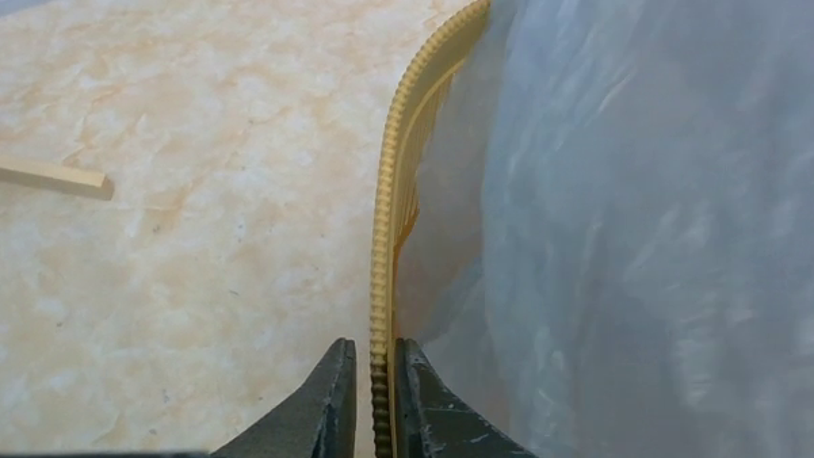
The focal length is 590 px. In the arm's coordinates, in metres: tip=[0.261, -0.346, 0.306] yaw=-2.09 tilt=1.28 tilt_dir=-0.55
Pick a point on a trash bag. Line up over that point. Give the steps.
Trash bag: pixel (667, 286)
Spot straight below the gripper: (375, 355)
Error right in the picture ~ 0.144 m
Error up in the picture ~ 0.063 m
Picture right, in the arm's axes = (cos(yaw), sin(yaw)) = (cos(-2.09), sin(-2.09)) = (-0.496, -0.868)
Picture up, in the arm's axes = (-sin(yaw), cos(yaw)) = (0.868, -0.496)
Move = error right * picture right + error up * picture up = 0.144 * (-0.496, -0.868) + 0.063 * (0.868, -0.496) = (-0.017, -0.156) m
New position = tip + move = (0.261, -0.346) + (-0.017, -0.156) = (0.244, -0.502) m
Distance to move = sqrt((-0.017)**2 + (-0.156)**2) = 0.157 m
Lined up before moving (within 0.02 m)? 0.157 >= 0.02, so no
